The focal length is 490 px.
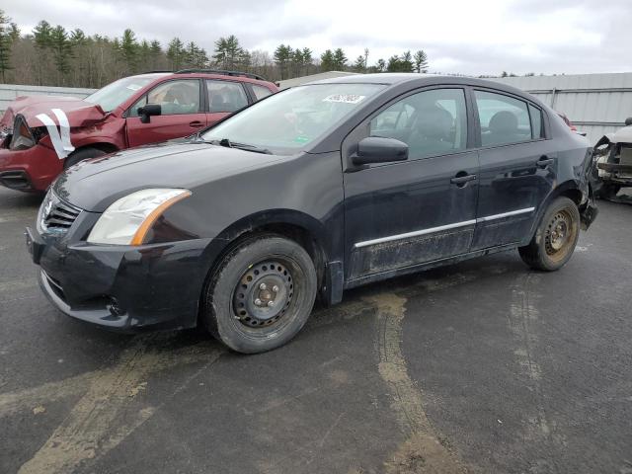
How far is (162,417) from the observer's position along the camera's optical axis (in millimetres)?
2287

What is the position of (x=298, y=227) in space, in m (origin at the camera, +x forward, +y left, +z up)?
(2.92, 0.10, 0.06)

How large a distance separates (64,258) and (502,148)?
126 inches

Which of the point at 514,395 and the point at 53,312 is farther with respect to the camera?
the point at 53,312

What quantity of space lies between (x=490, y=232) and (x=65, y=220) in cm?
302

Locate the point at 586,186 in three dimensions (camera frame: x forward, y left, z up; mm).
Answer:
(4602, -2538, 478)

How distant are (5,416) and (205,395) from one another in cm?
89

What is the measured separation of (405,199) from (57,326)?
7.81 ft

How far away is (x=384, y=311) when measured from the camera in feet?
11.7

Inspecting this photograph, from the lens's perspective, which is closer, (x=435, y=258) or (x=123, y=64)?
(x=435, y=258)

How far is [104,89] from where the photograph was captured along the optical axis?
7.46m

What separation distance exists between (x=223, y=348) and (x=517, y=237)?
2669 mm

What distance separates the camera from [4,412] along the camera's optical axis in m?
2.26

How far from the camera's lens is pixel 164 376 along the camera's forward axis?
8.61ft

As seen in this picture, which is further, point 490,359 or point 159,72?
point 159,72

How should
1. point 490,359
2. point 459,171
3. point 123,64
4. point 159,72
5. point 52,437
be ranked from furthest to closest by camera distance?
1. point 123,64
2. point 159,72
3. point 459,171
4. point 490,359
5. point 52,437

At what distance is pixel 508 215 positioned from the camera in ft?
13.1

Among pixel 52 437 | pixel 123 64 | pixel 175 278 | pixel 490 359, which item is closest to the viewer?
pixel 52 437

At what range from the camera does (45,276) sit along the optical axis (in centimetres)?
289

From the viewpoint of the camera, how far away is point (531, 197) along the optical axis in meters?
4.11

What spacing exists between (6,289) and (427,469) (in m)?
3.25

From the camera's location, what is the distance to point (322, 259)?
304 centimetres

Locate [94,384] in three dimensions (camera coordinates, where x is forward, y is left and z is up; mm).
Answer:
(2518, 1140, -759)
